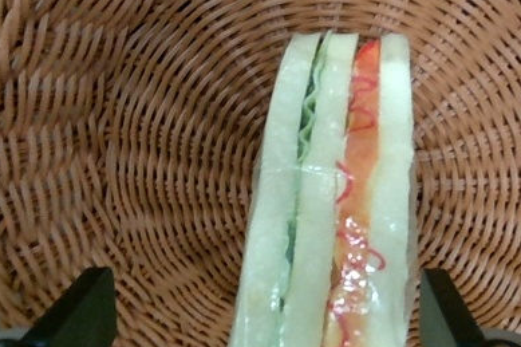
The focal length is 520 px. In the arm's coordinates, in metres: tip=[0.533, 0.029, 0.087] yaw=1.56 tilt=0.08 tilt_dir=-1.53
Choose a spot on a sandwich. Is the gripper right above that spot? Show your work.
Sandwich: pixel (334, 223)
Spot straight below the gripper: (271, 276)
Offset right in the image ≈ 0.020 m
Offset up in the image ≈ 0.016 m
Image right, in the arm's axes = (cos(yaw), sin(yaw)) = (cos(1.56), sin(1.56)) = (0.011, 1.000)
Image up, in the arm's axes = (-sin(yaw), cos(yaw)) = (-1.000, 0.011)
Move = offset right · image right + offset up · image up = 0.020 · (0.011, 1.000) + 0.016 · (-1.000, 0.011) = (-0.016, 0.020) m
Target = tip + move = (0.533, 0.029) + (-0.016, 0.020) = (0.517, 0.049) m
Distance to move = √((-0.016)² + 0.020²) = 0.026 m
Lined up (within 0.02 m)? 0.026 ≥ 0.02, so no
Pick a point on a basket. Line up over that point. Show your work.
Basket: pixel (146, 50)
Spot straight below the gripper: (271, 276)
Offset right in the image ≈ -0.066 m
Offset up in the image ≈ 0.067 m
Image right, in the arm's axes = (cos(yaw), sin(yaw)) = (cos(1.56), sin(1.56)) = (0.011, 1.000)
Image up, in the arm's axes = (-sin(yaw), cos(yaw)) = (-1.000, 0.011)
Move = offset right · image right + offset up · image up = -0.066 · (0.011, 1.000) + 0.067 · (-1.000, 0.011) = (-0.068, -0.065) m
Target = tip + move = (0.533, 0.029) + (-0.068, -0.065) = (0.465, -0.036) m
Distance to move = √((-0.068)² + (-0.065)²) = 0.094 m
Lined up before the move (within 0.02 m)? 0.094 ≥ 0.02, so no
